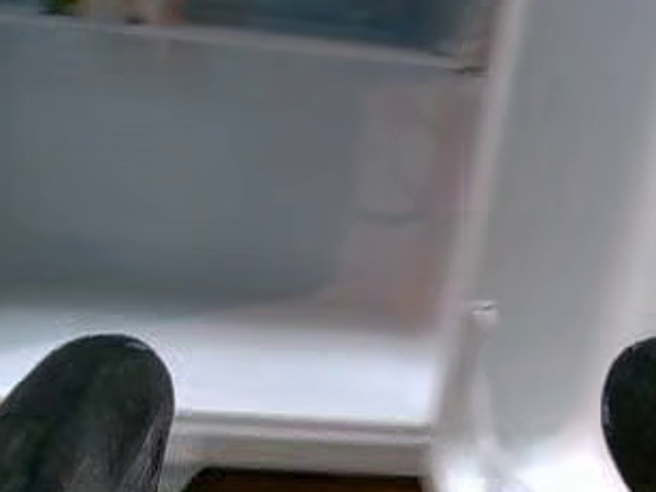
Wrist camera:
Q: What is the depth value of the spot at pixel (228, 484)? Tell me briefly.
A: It's roughly 443 millimetres from the lens.
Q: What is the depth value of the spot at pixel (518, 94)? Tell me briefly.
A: It's roughly 312 millimetres from the lens.
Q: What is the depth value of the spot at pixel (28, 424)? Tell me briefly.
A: It's roughly 72 millimetres from the lens.
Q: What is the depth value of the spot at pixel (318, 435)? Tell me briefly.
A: It's roughly 439 millimetres from the lens.
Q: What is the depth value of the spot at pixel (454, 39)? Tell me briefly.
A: It's roughly 559 millimetres from the lens.
